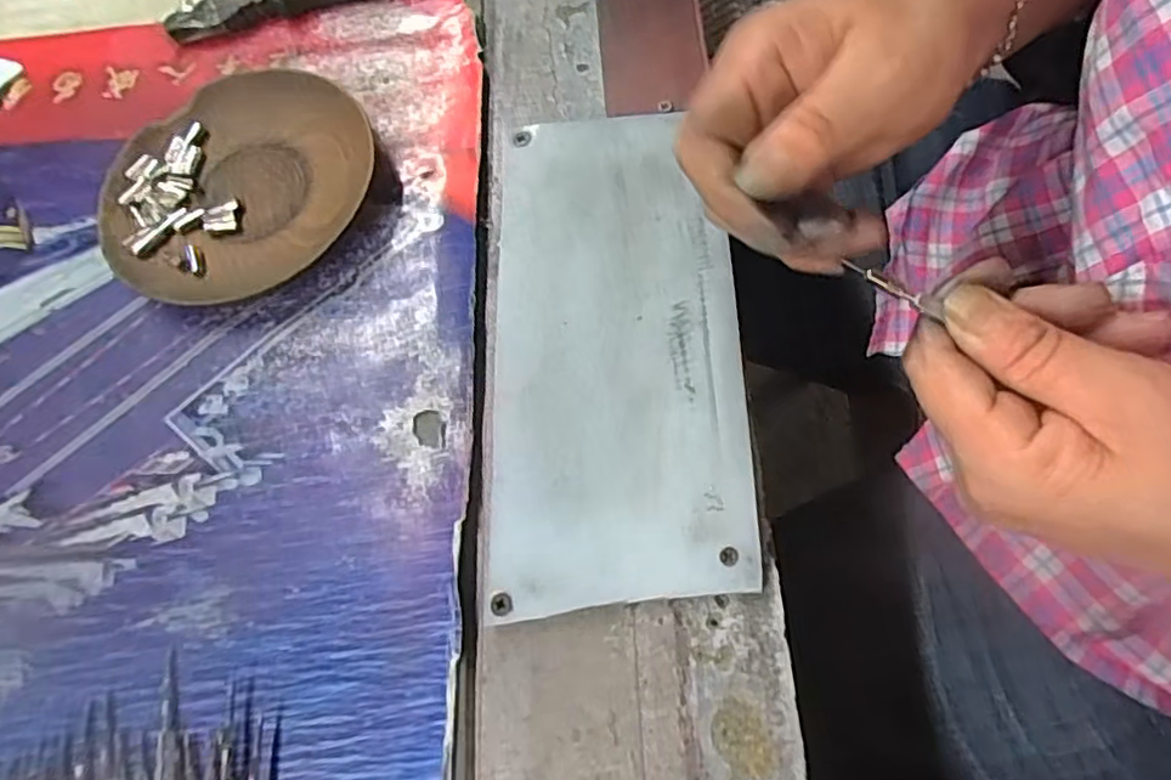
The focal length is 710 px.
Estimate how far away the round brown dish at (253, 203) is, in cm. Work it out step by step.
Endpoints: (101, 189), (370, 187)
Physical size ≈ 11.7 cm
Size in the image = √((370 - 101)² + (189 - 187)²) = 269 px
Distance = focal length · physical size / size in the image = 710 · 11.7 / 269 = 30.9 cm
